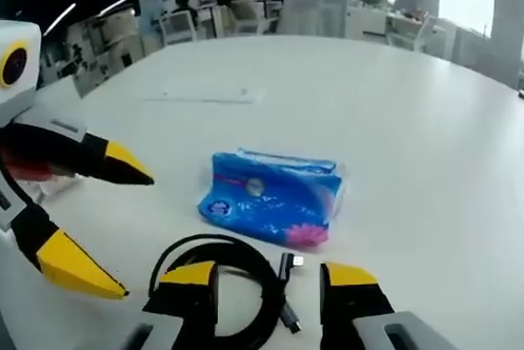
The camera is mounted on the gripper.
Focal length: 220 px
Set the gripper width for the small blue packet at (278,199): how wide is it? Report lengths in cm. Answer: About 12.5 centimetres.
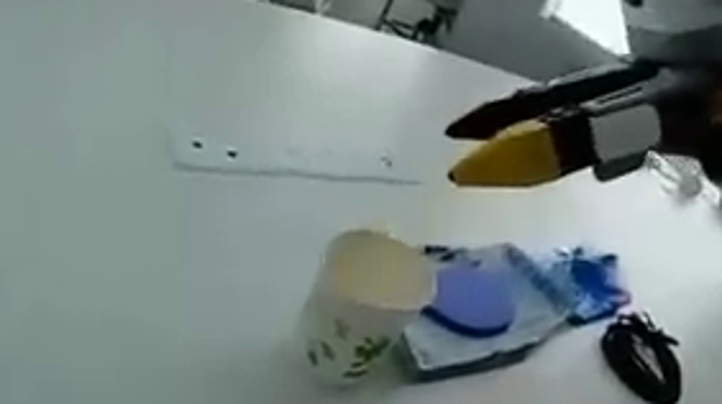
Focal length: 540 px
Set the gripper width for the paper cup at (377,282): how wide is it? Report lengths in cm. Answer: About 5.4 centimetres.
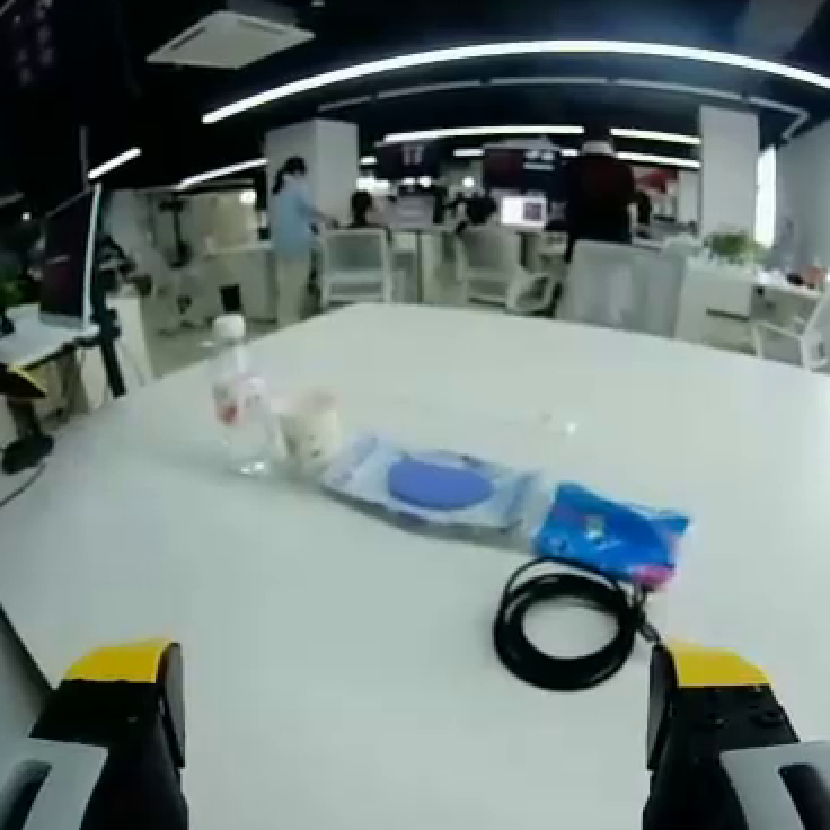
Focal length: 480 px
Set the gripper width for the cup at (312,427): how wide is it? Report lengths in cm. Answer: About 5.9 centimetres.
